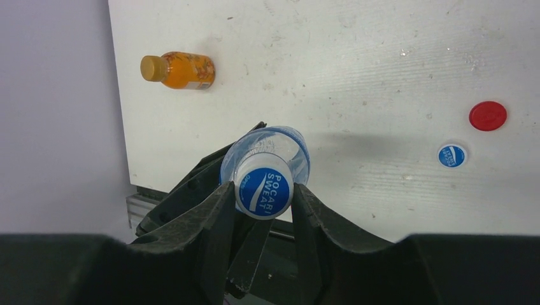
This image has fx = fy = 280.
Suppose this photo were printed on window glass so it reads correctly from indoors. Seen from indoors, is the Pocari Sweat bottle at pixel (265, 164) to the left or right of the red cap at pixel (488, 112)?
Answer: left
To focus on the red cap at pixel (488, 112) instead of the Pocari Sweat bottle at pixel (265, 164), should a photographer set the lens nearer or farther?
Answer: farther
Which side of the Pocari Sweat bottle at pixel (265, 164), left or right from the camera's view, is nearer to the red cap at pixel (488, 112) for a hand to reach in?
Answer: right
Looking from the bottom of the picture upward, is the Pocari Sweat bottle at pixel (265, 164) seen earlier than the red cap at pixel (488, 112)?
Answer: yes
